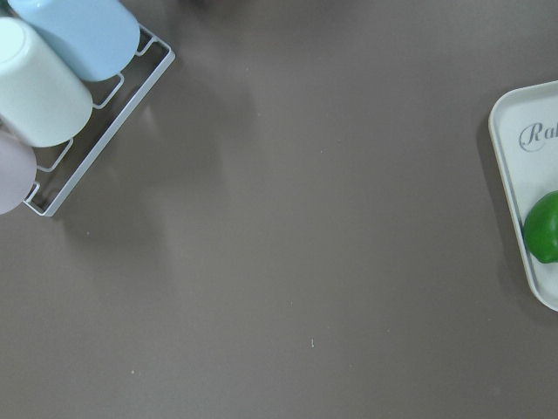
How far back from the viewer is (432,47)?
1.404 ft

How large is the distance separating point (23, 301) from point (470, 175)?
0.491 meters

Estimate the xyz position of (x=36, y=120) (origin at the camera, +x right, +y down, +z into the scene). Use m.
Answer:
(-0.201, -0.076, 0.334)

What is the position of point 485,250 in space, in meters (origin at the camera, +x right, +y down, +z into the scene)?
(0.204, 0.038, 0.401)

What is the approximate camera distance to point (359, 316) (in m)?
0.405

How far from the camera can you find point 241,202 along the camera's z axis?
429 mm

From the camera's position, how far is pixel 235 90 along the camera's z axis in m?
0.442

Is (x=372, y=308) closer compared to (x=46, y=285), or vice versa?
(x=372, y=308)

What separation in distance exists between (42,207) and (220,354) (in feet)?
0.836

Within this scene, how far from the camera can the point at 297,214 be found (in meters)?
0.422

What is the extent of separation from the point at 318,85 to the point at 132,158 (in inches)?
8.57

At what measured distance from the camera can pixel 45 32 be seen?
1.027ft

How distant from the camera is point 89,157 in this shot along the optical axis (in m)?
0.443

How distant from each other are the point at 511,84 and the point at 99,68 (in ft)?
1.315

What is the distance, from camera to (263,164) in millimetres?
431

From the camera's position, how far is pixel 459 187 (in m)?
0.410

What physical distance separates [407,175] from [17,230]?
1.402 ft

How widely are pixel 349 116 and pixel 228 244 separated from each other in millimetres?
185

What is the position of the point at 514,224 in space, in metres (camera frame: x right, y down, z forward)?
(0.229, 0.012, 0.393)

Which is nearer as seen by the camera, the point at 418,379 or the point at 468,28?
the point at 418,379

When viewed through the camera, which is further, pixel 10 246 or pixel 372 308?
pixel 10 246
